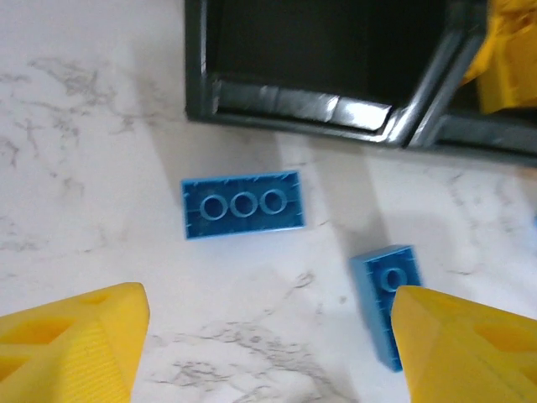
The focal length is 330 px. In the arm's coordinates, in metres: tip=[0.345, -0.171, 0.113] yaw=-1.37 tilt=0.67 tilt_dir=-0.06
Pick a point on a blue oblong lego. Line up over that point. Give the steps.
Blue oblong lego: pixel (243, 206)
Where the gripper would land: (238, 271)
Offset right in the picture ≈ 0.000 m
Offset up in the picture ≈ 0.037 m
Picture right, in the arm's axes = (cos(yaw), sin(yaw)) = (cos(-1.37), sin(-1.37)) = (0.199, -0.980)
Picture up, in the arm's axes = (-sin(yaw), cos(yaw)) = (0.980, 0.199)
Move = offset right * picture right + offset up * picture up = 0.000 * (0.199, -0.980) + 0.037 * (0.980, 0.199) = (0.036, 0.007) m
Target = tip + move = (0.345, -0.171) + (0.036, 0.007) = (0.381, -0.164) m
Distance to move = sqrt(0.036^2 + 0.007^2) = 0.037 m
Lined up before moving (within 0.02 m)? 0.037 >= 0.02, so no
